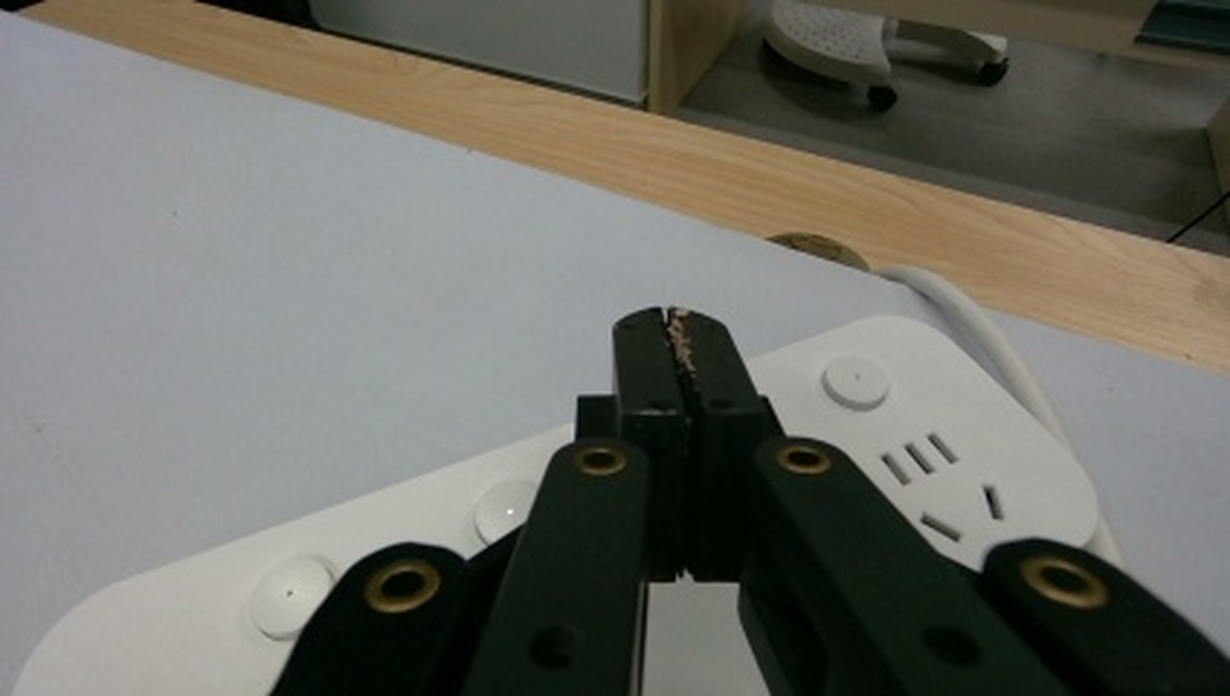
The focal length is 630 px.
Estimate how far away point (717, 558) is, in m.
0.080
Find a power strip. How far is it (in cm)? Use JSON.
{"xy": [187, 630], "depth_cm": 11.3}
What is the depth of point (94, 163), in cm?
27.1
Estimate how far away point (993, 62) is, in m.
1.622
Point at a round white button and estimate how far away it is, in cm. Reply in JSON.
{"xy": [857, 381], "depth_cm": 14.6}
